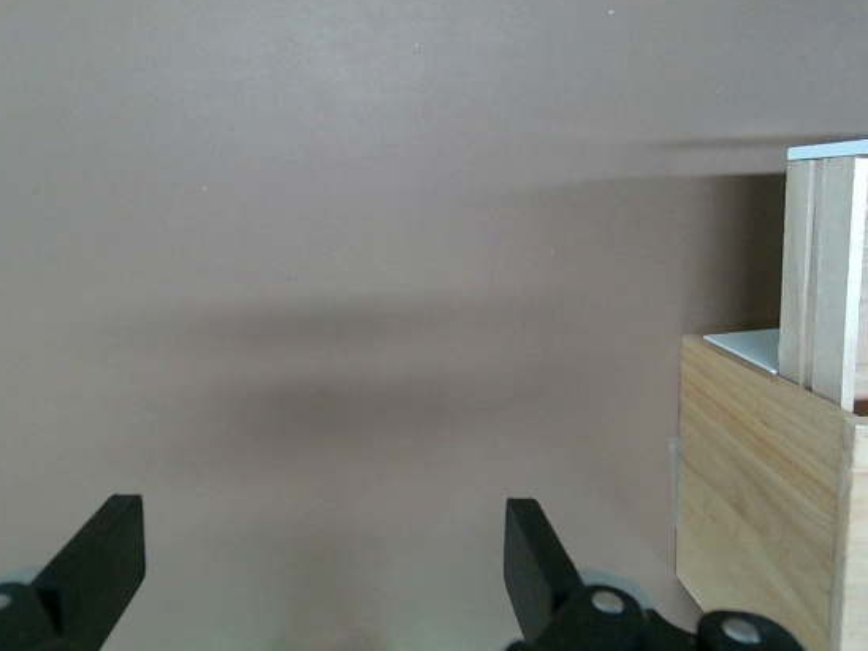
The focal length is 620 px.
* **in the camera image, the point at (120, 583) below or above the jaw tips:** below
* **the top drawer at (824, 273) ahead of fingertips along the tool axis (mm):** 253
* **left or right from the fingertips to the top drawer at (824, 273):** right
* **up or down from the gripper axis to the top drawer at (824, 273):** up
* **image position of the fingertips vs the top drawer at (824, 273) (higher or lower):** lower
